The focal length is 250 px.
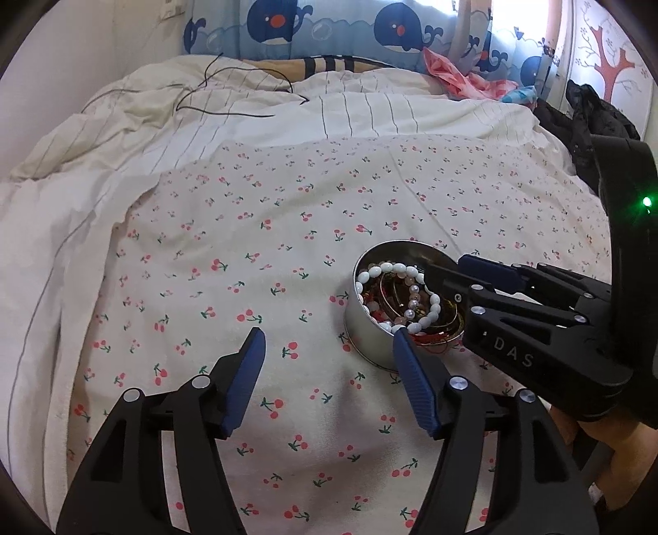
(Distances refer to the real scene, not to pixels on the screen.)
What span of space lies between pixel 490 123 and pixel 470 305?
0.686 m

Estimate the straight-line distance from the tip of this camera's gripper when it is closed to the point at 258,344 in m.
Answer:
0.038

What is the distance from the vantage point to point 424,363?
83mm

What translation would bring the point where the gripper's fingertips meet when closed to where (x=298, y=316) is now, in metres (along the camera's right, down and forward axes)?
(-0.022, 0.003, 0.064)

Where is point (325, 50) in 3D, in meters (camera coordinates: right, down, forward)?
(-0.008, -0.796, 0.672)

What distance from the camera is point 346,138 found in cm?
42.2

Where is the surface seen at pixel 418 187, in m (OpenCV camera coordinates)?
(0.128, -0.114, 0.326)

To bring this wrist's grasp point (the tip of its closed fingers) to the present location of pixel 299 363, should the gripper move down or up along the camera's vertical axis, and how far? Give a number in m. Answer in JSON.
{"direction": "down", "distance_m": 0.032}

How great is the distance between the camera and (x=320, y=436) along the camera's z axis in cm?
13.7

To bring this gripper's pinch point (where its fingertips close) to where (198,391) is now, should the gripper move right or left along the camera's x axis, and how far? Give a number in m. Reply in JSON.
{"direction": "left", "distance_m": 0.041}

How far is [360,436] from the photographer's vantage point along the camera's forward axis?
137mm

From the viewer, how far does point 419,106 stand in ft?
1.665

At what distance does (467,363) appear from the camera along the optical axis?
0.170 metres

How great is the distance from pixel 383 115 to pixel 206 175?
1.331 ft

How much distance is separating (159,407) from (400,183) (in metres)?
0.354

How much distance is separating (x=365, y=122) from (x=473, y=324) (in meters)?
0.517

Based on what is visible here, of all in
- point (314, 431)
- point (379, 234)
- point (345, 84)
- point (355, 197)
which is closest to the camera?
point (314, 431)

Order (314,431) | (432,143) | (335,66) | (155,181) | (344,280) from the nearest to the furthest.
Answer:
(314,431) < (344,280) < (155,181) < (432,143) < (335,66)

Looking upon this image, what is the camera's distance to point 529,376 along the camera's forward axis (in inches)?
2.49

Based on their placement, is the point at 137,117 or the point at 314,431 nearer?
the point at 314,431

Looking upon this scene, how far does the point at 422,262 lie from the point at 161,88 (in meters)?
0.759

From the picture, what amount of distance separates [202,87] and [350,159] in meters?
0.561

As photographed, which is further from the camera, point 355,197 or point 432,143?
point 432,143

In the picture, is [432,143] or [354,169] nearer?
[354,169]

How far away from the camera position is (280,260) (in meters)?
0.232

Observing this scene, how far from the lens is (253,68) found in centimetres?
60.6

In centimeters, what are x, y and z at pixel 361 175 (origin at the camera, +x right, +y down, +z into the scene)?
(4.6, -12.5, 32.4)
